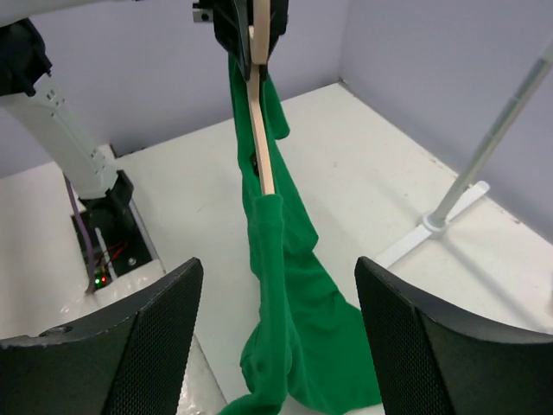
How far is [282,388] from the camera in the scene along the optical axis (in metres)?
0.21

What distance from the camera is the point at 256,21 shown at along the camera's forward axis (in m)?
0.19

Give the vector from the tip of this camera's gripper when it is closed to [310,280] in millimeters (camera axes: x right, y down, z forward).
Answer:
(49, 99, 441)

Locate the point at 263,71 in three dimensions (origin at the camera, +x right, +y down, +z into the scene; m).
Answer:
(-0.013, -0.097, 0.231)

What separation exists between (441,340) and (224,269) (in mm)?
602

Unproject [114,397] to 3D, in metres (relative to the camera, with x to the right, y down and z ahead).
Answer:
(-0.036, 0.039, 0.072)

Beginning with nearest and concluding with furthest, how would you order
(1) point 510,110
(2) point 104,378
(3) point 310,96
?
(2) point 104,378 < (1) point 510,110 < (3) point 310,96

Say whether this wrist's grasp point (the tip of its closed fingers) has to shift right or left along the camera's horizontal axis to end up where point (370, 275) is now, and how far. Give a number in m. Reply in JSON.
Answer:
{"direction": "right", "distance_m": 0.035}

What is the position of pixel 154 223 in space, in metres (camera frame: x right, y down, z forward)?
(-0.274, 0.022, 0.719)

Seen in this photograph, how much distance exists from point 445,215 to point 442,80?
0.35 meters

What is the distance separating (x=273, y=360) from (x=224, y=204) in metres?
0.57

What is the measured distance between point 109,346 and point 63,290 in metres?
0.66

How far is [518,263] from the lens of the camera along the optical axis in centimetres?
67.2

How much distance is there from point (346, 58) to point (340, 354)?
0.89 metres

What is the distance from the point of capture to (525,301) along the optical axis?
61.9cm

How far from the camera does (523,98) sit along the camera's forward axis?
0.46 m

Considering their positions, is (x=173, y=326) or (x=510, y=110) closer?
(x=173, y=326)

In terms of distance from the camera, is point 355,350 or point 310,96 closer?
point 355,350

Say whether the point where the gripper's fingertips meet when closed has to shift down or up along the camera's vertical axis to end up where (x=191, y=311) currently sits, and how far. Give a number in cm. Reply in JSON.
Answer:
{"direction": "down", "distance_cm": 2.0}

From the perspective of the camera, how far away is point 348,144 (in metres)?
0.89

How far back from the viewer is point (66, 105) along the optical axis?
18.01 inches

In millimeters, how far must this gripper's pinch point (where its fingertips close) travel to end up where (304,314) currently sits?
448

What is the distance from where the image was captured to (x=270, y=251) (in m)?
0.21

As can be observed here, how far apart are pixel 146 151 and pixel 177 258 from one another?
346 millimetres

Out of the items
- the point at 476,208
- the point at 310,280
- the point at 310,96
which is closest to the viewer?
the point at 310,280

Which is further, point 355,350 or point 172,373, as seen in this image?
point 355,350

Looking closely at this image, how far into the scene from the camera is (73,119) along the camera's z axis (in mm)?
473
